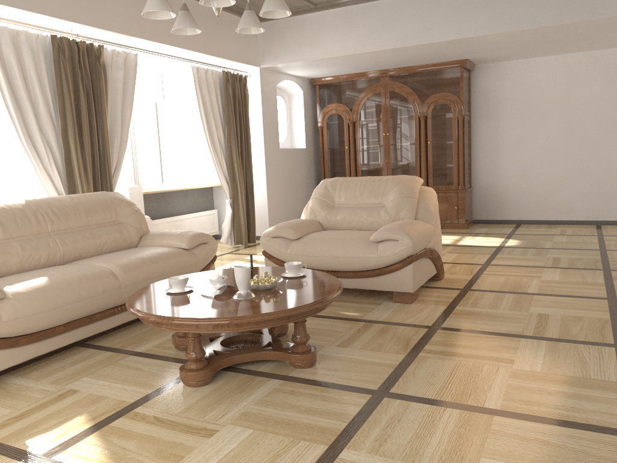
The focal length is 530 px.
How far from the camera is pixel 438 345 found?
3012 mm

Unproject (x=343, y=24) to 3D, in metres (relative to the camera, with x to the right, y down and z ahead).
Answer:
(0.42, -2.49, 6.42)

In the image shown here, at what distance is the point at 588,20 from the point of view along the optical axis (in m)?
5.29

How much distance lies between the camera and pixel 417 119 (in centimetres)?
760

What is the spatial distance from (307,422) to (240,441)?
0.96 ft

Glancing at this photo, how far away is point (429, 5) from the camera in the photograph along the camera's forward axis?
5.93 meters

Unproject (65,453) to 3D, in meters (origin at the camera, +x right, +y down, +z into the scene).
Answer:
(-0.93, 0.85, 2.05)

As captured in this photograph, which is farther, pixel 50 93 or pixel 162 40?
pixel 162 40

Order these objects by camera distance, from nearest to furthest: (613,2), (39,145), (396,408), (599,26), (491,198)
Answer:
(396,408)
(39,145)
(613,2)
(599,26)
(491,198)

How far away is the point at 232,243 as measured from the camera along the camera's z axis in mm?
6851

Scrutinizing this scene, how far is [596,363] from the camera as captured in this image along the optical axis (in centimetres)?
265

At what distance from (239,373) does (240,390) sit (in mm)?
209

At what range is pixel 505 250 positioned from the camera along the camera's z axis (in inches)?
226

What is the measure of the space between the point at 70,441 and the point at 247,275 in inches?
41.4

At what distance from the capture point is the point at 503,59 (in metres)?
7.33

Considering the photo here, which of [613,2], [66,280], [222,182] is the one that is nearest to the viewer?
[66,280]

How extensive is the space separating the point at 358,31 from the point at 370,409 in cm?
514

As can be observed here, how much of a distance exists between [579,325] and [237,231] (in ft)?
14.5

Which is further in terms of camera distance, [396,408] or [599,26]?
[599,26]

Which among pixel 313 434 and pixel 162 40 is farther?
pixel 162 40

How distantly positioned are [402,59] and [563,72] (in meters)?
2.21

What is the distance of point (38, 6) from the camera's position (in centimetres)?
416

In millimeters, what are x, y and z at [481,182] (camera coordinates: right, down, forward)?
(2552, -714, 7871)
